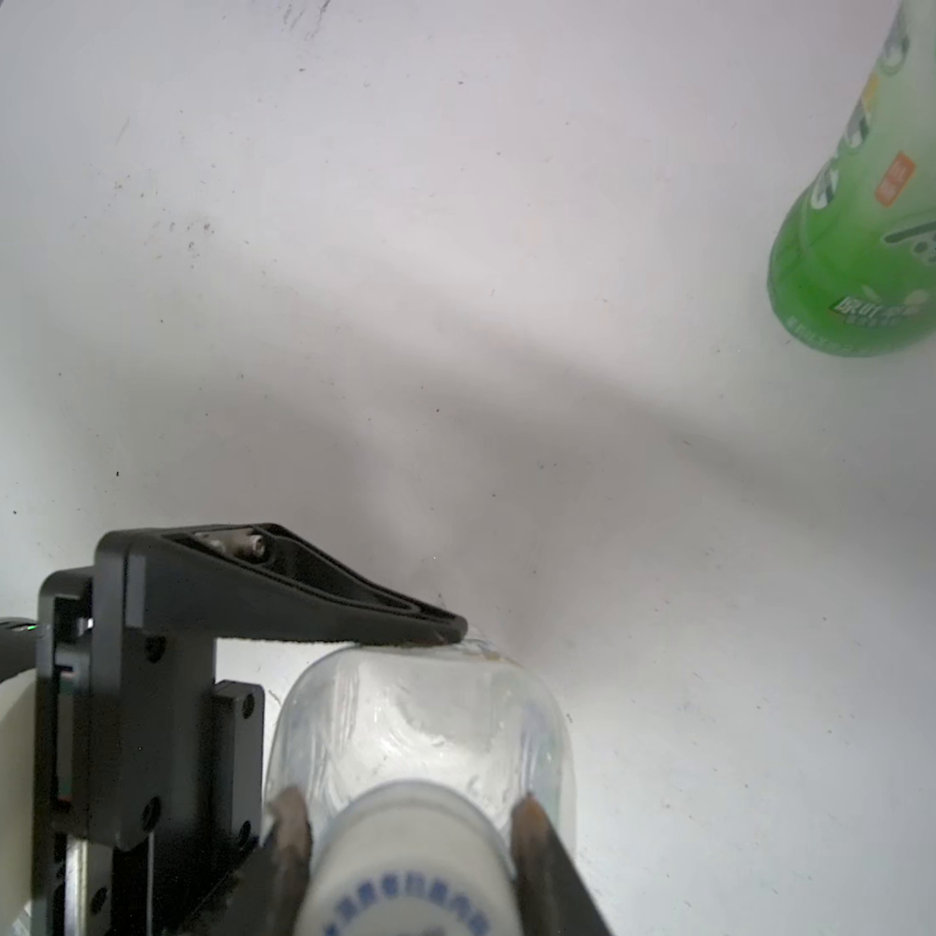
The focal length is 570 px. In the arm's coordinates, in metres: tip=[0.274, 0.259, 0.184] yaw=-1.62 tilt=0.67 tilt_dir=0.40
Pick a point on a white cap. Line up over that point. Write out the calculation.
White cap: at (407, 917)
Going straight down, the gripper lands at: (411, 831)
Offset right in the picture ≈ 0.009 m
Offset up in the picture ≈ 0.001 m
Picture right, in the arm's axes = (cos(yaw), sin(yaw)) = (cos(-1.62), sin(-1.62)) = (-0.049, -0.999)
Picture up, in the arm's axes = (-sin(yaw), cos(yaw)) = (0.999, -0.049)
Move = offset right × picture right + offset up × picture up = 0.009 × (-0.049, -0.999) + 0.001 × (0.999, -0.049) = (0.001, -0.009) m
New position = tip + move = (0.274, 0.259) + (0.001, -0.009) = (0.275, 0.250) m
Length of the move = √(0.001² + (-0.009)²) = 0.009 m
Lined up already (within 0.02 m)? 0.009 < 0.02, so yes
